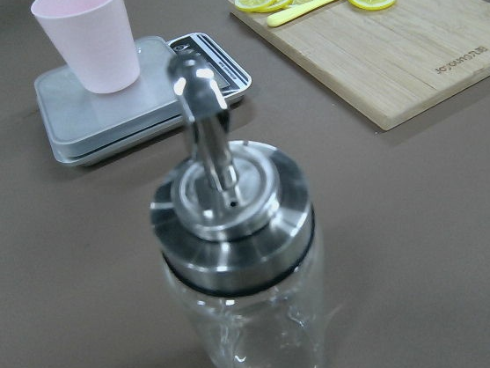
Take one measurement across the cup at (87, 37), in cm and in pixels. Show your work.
True size ≈ 6.4 cm
Edge pixels: (56, 46), (129, 27)
Size in pixels = √((129 - 56)² + (46 - 27)²) = 75 px
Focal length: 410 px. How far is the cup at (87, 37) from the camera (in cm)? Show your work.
Depth = focal length × true size / size in pixels = 410 × 6.4 / 75 = 35.0 cm
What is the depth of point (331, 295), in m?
0.28
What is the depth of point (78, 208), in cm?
35.8
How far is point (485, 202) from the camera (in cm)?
32.1
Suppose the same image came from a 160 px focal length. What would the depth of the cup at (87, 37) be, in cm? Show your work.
Depth = focal length × true size / size in pixels = 160 × 6.4 / 75 = 13.7 cm
